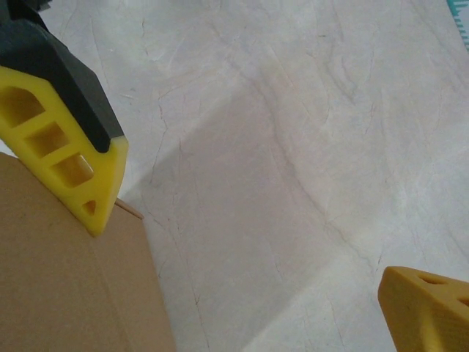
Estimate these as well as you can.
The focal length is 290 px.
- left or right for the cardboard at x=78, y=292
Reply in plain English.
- To line up with the cardboard at x=78, y=292, the gripper must shift left.
